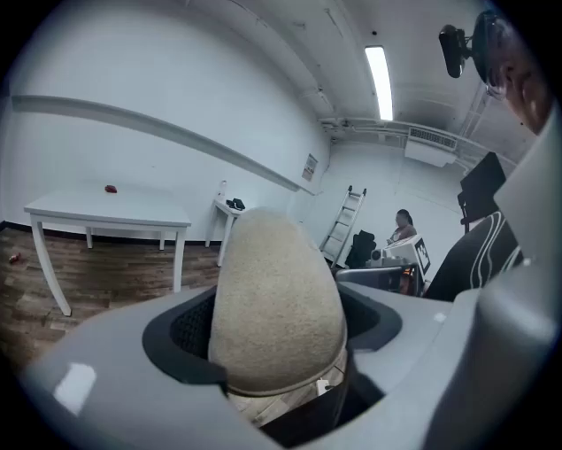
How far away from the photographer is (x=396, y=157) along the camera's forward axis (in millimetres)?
2158

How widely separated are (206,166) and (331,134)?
2.88 metres

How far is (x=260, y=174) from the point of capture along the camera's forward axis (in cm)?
207.6

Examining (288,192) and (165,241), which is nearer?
(165,241)

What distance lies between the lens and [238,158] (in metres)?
1.71

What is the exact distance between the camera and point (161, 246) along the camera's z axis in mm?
1312

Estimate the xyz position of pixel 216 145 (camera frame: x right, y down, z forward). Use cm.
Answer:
(-80.7, -99.0, 142.6)

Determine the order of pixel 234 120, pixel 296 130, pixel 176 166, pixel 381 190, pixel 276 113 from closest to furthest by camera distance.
pixel 176 166
pixel 234 120
pixel 276 113
pixel 296 130
pixel 381 190

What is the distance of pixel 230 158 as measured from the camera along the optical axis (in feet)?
5.35

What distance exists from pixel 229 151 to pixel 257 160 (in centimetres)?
40.5

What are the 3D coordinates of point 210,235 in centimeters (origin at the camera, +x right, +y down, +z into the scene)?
(-104.2, 15.2, 182.9)

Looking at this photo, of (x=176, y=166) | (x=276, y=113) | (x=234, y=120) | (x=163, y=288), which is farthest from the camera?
(x=276, y=113)

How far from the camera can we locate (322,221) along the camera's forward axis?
10.313ft

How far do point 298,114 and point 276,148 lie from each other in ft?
2.74

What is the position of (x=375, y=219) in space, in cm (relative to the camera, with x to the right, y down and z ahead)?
(196.4, -11.6, 243.2)

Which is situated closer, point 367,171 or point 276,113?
point 276,113

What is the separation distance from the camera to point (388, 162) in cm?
228.6

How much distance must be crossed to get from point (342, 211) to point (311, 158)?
1350 mm

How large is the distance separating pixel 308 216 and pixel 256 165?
1943 millimetres

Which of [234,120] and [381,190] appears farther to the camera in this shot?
[381,190]

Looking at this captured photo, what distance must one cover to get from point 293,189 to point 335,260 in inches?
71.18

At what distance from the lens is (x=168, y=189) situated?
123.4cm

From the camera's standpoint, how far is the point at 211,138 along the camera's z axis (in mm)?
1248
